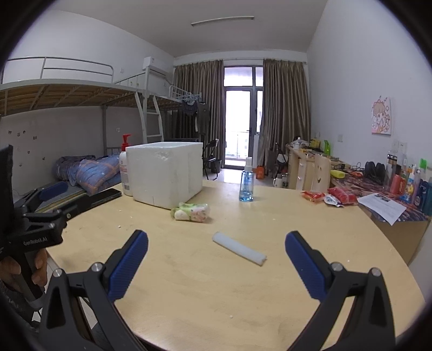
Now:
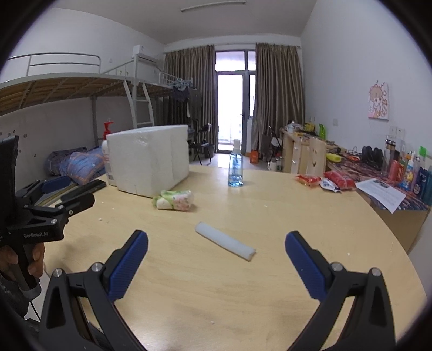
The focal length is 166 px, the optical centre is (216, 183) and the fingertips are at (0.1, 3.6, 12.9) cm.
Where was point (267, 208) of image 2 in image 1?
[275, 221]
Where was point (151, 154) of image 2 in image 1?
[170, 169]
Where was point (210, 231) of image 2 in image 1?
[226, 240]
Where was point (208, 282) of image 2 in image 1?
[225, 283]
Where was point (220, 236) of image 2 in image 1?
[234, 244]
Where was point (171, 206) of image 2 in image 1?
[188, 217]
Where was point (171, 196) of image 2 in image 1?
[188, 208]
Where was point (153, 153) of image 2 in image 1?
[173, 167]
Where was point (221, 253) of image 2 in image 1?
[236, 259]
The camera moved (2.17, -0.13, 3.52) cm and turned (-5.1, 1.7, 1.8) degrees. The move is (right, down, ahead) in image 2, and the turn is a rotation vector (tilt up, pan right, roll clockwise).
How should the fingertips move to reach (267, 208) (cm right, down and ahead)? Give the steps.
Match in image 1: (275, 221)
Lens distortion: small
Without the rotation = (275, 221) rotated by (5.1, -1.7, -1.8) degrees = (270, 204)
Shift in y = 204 − 208 = -4 px, too small to triangulate
Depth ≈ 34.0 cm
Right of the camera ≈ 10.9 cm
Down from the camera ≈ 5.4 cm
From the fingertips = (right, down, depth) − fingertips = (10.9, 5.4, 34.0) − (0.1, 3.6, 12.9) = (10.8, 1.8, 21.1) cm
Between the fingers? no
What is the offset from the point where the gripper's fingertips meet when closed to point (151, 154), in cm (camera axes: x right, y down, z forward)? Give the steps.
Match in image 1: (170, 169)
Lens distortion: too large to triangulate
Depth ≈ 33.4 cm
Right of the camera ≈ -14.0 cm
Down from the camera ≈ -6.2 cm
From the fingertips = (right, down, depth) − fingertips = (-14.0, -6.2, 33.4) − (0.1, 3.6, 12.9) = (-14.1, -9.8, 20.5) cm
Between the fingers? no
